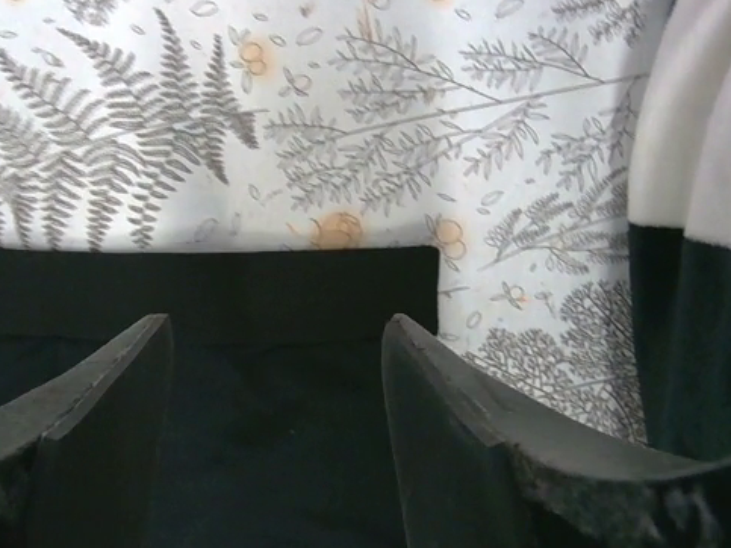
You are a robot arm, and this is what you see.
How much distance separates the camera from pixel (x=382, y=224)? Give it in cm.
27.2 cm
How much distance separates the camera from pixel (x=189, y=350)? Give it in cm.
26.8 cm
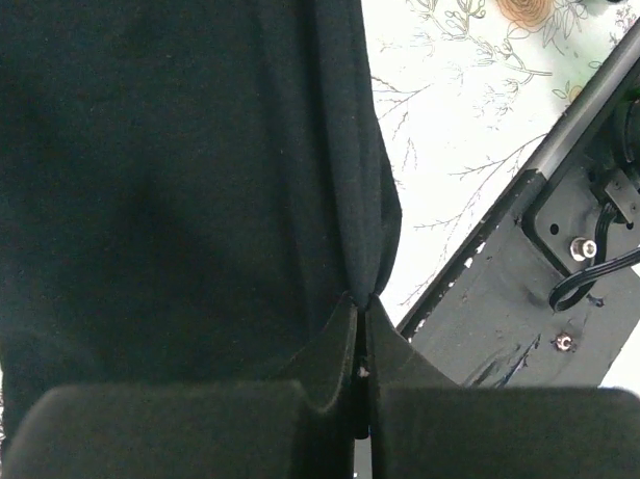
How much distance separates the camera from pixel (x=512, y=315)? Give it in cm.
23.3 cm
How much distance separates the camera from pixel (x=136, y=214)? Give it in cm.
18.0 cm
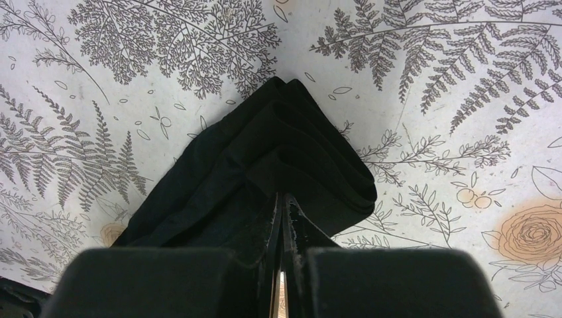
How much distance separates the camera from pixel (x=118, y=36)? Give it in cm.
15.9 cm
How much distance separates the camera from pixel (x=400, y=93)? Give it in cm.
14.3 cm
